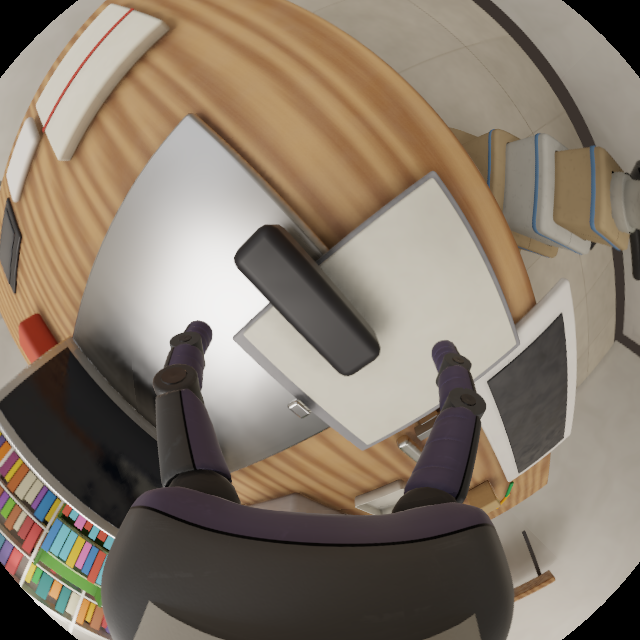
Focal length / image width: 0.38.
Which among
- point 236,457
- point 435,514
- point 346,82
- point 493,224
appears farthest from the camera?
point 236,457

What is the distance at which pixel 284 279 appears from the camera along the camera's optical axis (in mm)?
191

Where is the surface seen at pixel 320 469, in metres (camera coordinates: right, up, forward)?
(0.001, -0.298, 0.419)

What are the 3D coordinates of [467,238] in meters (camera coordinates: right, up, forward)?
(0.158, 0.087, 0.215)

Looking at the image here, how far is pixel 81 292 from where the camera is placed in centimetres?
28.6

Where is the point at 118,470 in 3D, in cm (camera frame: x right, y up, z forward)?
(-33.9, -25.3, 24.8)

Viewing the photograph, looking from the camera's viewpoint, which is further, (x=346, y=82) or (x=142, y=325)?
(x=142, y=325)

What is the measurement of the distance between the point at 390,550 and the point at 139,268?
1.160 ft

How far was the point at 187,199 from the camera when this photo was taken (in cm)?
22.1

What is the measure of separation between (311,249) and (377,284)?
0.252 feet

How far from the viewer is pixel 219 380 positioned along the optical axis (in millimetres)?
314

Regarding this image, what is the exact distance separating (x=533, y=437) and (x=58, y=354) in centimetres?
102.4

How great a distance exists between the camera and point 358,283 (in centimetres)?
24.1

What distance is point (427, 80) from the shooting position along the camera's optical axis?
25.31 inches

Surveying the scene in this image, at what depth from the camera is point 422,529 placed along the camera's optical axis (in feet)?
0.098

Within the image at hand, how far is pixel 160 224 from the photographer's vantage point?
231 mm

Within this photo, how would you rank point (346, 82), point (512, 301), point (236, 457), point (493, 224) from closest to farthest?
point (346, 82) → point (493, 224) → point (512, 301) → point (236, 457)

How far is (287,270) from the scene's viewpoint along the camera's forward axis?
188 millimetres

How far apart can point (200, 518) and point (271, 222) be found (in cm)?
24.6

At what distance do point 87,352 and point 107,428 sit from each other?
15.6 cm

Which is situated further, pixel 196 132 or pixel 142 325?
pixel 142 325

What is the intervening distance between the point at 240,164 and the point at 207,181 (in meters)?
0.041

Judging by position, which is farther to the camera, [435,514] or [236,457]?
[236,457]
